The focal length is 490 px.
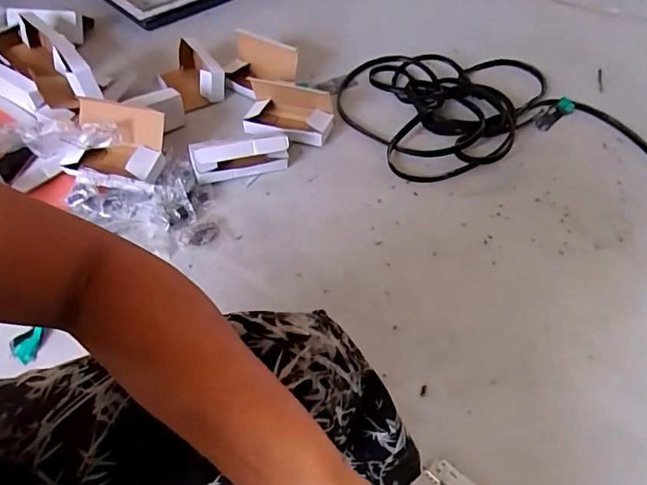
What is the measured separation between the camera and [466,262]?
1.029 meters

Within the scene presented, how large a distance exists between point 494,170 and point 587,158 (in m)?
0.249

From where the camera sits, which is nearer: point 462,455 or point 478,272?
point 462,455

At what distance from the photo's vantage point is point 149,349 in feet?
0.949

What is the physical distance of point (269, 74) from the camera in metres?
1.565

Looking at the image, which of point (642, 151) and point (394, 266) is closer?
point (394, 266)

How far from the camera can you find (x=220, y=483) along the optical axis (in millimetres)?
340

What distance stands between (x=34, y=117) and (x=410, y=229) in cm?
103.8

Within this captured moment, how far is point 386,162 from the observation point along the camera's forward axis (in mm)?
1231

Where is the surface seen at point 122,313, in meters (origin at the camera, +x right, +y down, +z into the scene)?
(-0.121, 0.043, 0.292)

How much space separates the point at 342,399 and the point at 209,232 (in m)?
0.787

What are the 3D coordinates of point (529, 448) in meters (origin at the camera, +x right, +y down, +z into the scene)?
(0.335, 0.334, 0.791)

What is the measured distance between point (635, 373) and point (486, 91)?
34.22 inches

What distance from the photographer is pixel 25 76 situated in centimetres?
128.0

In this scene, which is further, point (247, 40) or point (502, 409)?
point (247, 40)

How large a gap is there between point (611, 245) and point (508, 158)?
314 mm

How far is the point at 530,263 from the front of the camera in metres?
1.036

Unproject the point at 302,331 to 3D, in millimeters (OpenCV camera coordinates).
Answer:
(-15, 63, 343)

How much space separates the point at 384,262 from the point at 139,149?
615mm

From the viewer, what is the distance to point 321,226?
107.7 cm

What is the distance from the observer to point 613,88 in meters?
1.460

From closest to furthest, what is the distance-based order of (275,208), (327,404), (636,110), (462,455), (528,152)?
(327,404) → (462,455) → (275,208) → (528,152) → (636,110)

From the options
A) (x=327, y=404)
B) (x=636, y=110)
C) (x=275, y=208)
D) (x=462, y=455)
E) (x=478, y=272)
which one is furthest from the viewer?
(x=636, y=110)
